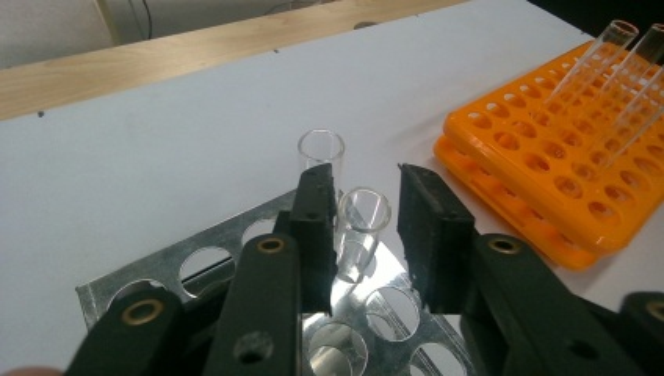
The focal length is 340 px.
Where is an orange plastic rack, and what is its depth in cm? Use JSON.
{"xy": [580, 207], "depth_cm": 19.0}
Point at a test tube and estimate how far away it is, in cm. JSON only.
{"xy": [619, 35], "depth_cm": 18.6}
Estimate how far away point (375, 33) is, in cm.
38.1
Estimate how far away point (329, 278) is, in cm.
8.2
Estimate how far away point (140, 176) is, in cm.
22.6
